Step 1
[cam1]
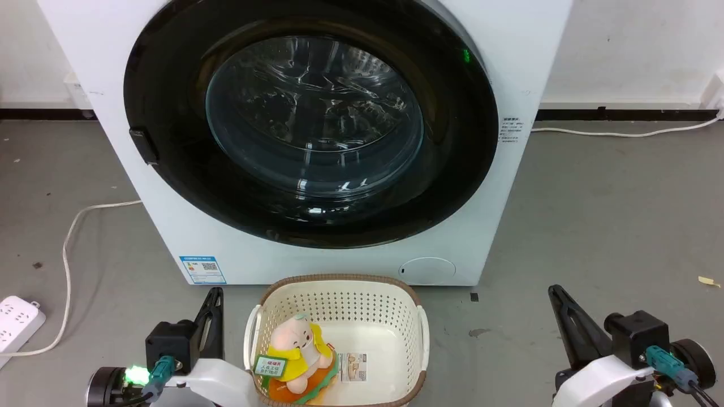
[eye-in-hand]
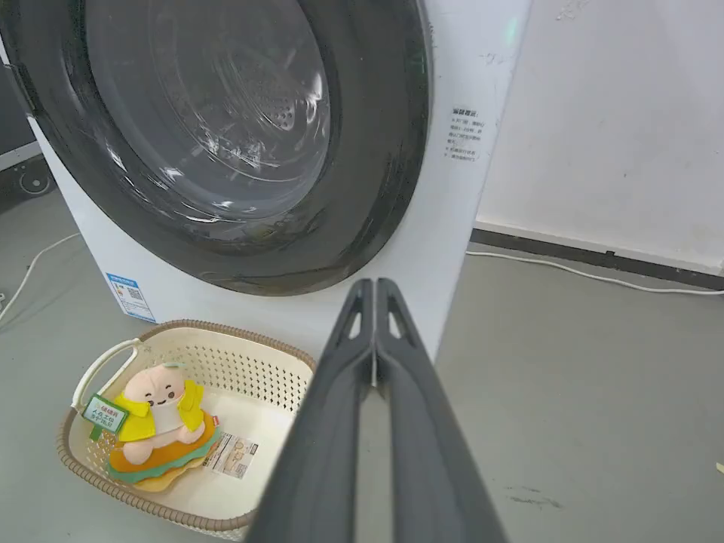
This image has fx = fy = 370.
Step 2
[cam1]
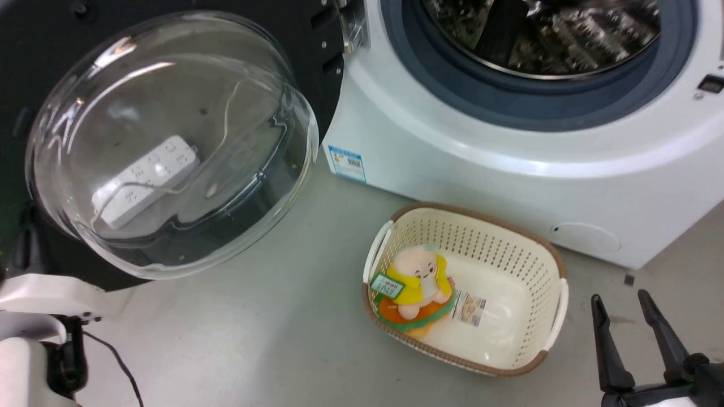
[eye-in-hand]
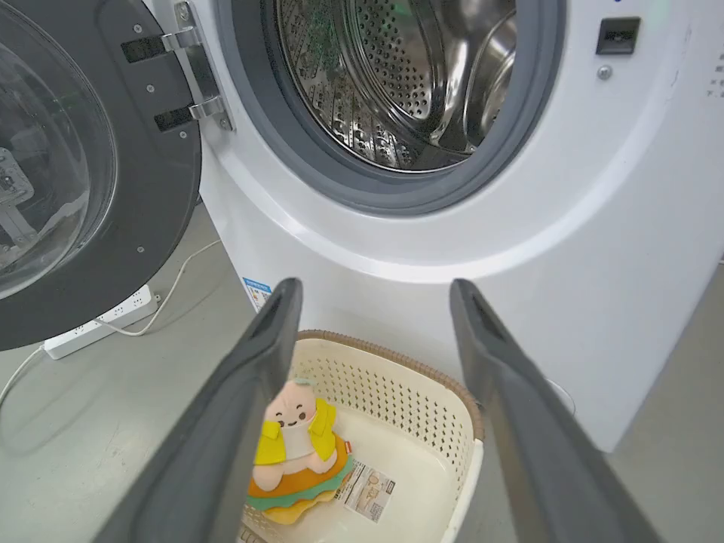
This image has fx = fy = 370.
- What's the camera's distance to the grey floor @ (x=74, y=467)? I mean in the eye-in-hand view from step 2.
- Around 59.5 centimeters
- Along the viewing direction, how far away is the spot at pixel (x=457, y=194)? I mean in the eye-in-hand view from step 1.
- Around 37.5 centimeters
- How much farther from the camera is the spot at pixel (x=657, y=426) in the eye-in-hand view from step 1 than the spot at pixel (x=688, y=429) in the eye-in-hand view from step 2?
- 14.7 centimeters
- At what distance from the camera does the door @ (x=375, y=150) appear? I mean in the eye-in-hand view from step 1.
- Around 33.1 centimeters
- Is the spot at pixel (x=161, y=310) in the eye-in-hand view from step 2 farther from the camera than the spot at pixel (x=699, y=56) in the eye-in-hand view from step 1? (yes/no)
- Yes
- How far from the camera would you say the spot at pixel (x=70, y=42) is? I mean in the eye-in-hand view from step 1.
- Around 39.9 centimeters
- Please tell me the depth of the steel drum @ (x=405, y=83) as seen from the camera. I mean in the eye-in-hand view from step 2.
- Around 69.0 centimeters
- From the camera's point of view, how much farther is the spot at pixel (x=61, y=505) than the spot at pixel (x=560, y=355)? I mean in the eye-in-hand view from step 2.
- Around 15.6 centimeters
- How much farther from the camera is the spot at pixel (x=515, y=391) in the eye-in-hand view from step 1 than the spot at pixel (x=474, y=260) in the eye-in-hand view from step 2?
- 28.6 centimeters
